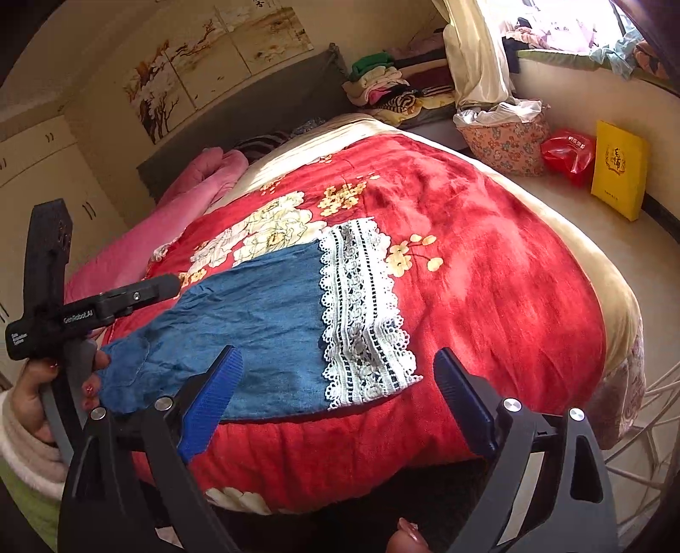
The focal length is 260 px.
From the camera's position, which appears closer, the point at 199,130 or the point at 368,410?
the point at 368,410

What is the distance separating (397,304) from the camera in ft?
0.711

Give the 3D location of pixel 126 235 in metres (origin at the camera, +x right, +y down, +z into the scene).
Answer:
(-0.794, -0.166, 0.735)

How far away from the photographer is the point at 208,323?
0.277 meters

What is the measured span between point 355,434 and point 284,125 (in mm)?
2164

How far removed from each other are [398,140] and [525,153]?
945 mm

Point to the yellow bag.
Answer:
(619, 168)

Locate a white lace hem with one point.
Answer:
(366, 315)

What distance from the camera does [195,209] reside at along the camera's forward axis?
3.099 ft

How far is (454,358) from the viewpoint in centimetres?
9.5

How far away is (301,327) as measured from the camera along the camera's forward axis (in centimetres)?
23.3

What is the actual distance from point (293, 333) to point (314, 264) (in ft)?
0.277

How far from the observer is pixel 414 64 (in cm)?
123.5

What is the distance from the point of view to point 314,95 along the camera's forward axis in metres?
1.707

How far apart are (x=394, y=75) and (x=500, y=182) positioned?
1.569 m

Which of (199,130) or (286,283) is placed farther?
(199,130)

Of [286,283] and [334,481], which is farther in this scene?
[286,283]

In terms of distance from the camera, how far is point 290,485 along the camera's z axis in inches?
6.28

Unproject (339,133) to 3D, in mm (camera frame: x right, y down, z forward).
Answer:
(7, -657, 1044)
